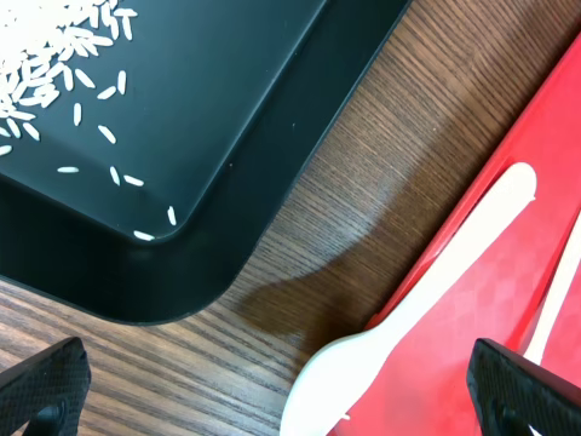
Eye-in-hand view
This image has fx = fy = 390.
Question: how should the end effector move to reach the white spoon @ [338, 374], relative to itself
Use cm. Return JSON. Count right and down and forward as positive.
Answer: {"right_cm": 2.2, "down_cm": 4.6, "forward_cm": 3.6}

